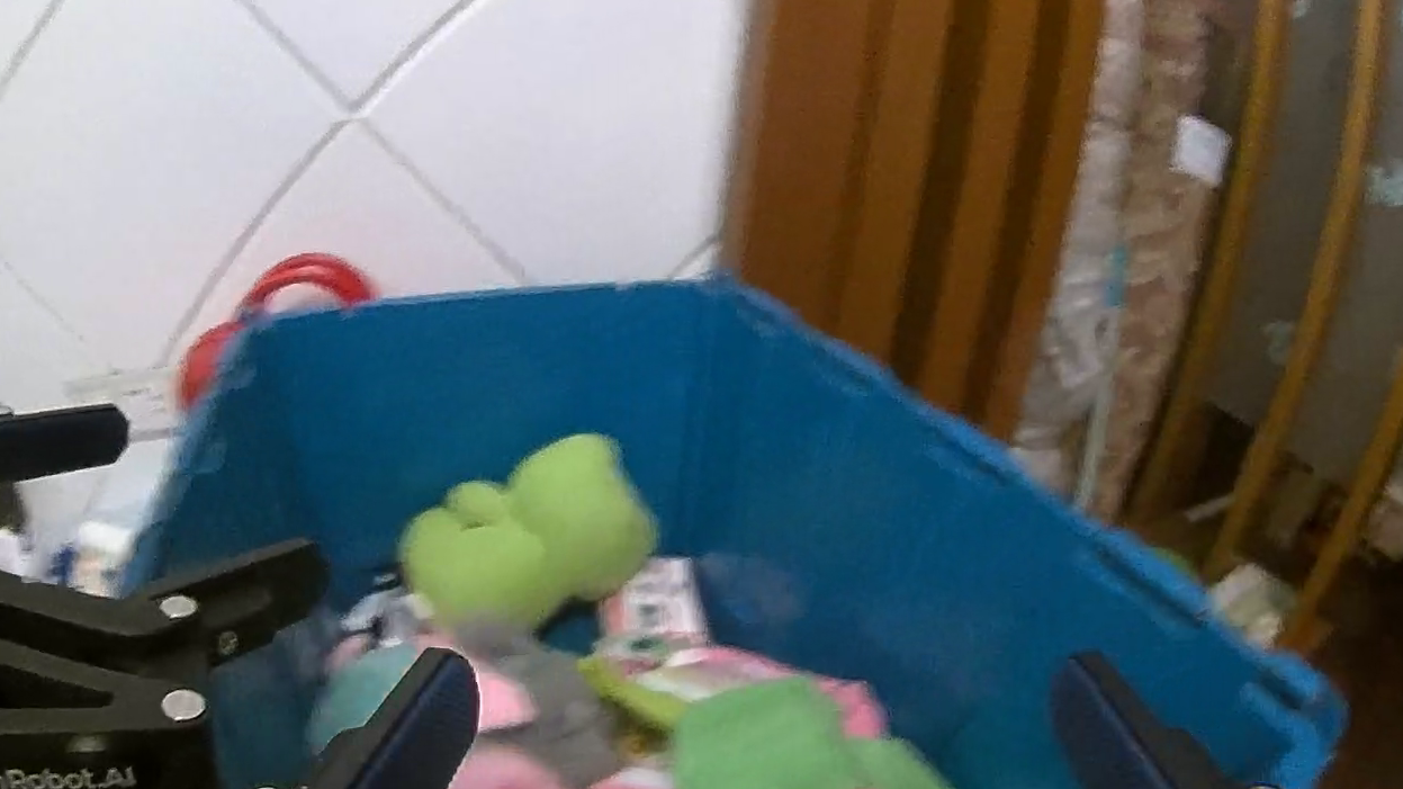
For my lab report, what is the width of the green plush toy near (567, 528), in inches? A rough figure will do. 4
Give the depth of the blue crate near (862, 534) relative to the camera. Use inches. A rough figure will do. 17
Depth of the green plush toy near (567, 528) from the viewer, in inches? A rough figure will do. 20
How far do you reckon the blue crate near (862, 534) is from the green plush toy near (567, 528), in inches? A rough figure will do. 9
